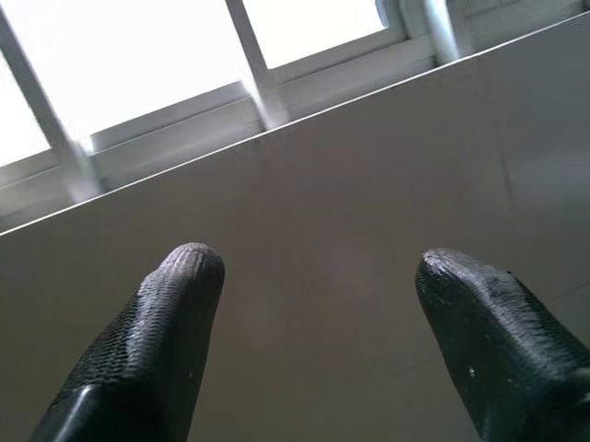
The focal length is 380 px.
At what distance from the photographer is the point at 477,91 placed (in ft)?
1.04

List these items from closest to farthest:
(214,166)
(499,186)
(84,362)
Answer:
(84,362) → (214,166) → (499,186)

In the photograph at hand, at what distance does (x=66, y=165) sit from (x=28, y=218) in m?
0.07

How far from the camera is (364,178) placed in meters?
0.31

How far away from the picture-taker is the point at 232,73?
0.38 meters

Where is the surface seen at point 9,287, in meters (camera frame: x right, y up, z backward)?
(-0.212, -0.050, -0.272)

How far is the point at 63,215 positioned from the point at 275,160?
0.16m

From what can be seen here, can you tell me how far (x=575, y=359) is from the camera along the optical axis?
0.186ft

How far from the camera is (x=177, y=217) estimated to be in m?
0.29

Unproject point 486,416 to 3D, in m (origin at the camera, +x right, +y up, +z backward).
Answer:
(0.037, -0.038, -0.071)

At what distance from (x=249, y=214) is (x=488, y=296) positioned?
23.7cm

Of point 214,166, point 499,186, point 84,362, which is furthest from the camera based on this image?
point 499,186

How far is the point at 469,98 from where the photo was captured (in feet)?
1.04

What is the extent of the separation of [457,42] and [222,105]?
9.48 inches

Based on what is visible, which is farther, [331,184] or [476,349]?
[331,184]

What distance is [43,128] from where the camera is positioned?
0.32 metres

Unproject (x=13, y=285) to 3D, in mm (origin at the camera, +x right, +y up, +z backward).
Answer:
(-209, -49, -273)

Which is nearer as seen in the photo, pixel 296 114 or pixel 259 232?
pixel 259 232

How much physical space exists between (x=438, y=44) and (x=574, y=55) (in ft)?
0.40

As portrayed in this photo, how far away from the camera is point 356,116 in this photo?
0.30 meters

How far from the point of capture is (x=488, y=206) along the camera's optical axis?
33.8 centimetres

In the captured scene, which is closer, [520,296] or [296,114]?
[520,296]

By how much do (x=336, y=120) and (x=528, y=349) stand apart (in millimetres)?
259
